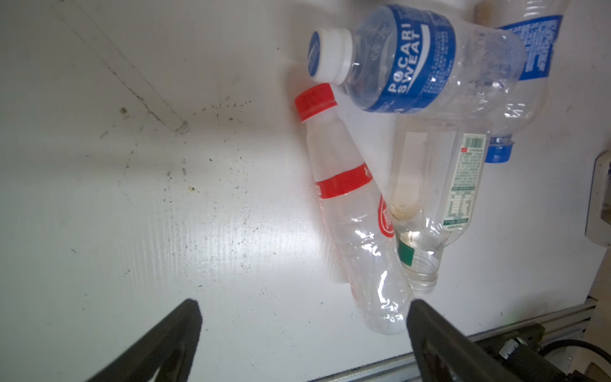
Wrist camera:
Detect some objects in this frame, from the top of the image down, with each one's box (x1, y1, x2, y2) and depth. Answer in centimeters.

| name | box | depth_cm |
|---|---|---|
| plastic bottle with blue label | [475, 0, 570, 163] | 16.5 |
| plastic bottle with blue label | [308, 4, 526, 120] | 12.7 |
| clear bottle with red cap | [295, 84, 412, 335] | 15.9 |
| clear bottle without cap | [389, 116, 488, 295] | 17.7 |

